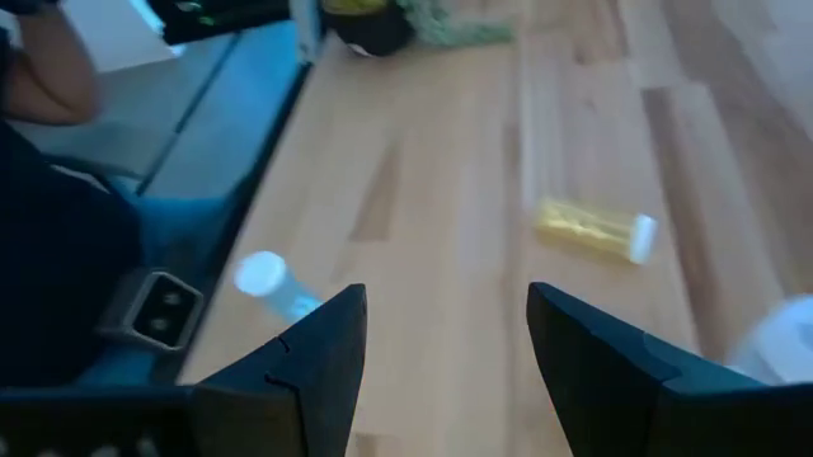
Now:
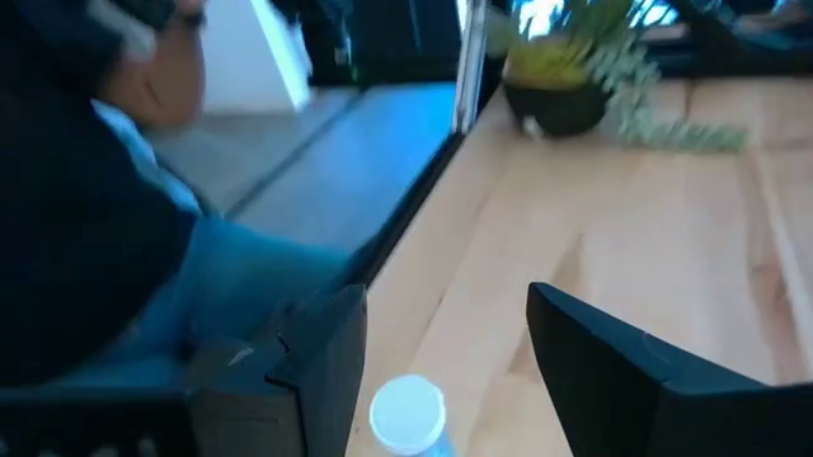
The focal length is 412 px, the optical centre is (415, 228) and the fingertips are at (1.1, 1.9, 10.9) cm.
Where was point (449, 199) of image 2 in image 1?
[305, 125]
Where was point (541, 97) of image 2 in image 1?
[356, 23]
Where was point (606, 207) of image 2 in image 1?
[417, 105]
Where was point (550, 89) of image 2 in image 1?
[362, 13]
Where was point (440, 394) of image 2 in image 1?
[281, 259]
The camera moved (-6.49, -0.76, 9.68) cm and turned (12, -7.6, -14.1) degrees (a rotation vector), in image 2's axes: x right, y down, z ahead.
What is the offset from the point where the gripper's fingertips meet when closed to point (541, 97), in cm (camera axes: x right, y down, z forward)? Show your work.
Match in image 1: (356, 23)
Lens distortion: small
Corrected for the turn = (356, 23) rotated by (-12, 7.6, 14.1) degrees = (451, 121)
Shift in x = 451 - 541 = -90 px
Pixels from centre = 451 - 415 = 36 px
Depth = (focal length * move right - pixels from centre * move ahead) / shift = (412 * (-6.49) - 36 * 9.68) / (-90) = (-2673.88 - 348.48) / (-90) = -3022.36 / (-90) = 33.6 cm
Right of the camera ~ 10.4 cm
Down from the camera ~ -10.8 cm
Offset = (right, down, depth) - fingertips = (10.4, -10.8, 33.6) - (1.1, 1.9, 10.9) = (9.3, -12.7, 22.7) cm
Between the fingers? no
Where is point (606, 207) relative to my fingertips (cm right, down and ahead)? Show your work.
Match in image 1: (417, 105)
Lens distortion: small
Corrected for the turn = (417, 105) rotated by (-12, 7.6, 14.1) degrees = (489, 204)
Shift in x = 489 - 606 = -117 px
Pixels from centre = 489 - 415 = 74 px
Depth = (focal length * move right - pixels from centre * move ahead) / shift = (412 * (-6.49) - 74 * 9.68) / (-117) = (-2673.88 - 716.32) / (-117) = -3390.2 / (-117) = 29.0 cm
Right of the camera ~ 13.6 cm
Down from the camera ~ -1.5 cm
Offset = (right, down, depth) - fingertips = (13.6, -1.5, 29.0) - (1.1, 1.9, 10.9) = (12.5, -3.4, 18.1) cm
Between the fingers? no
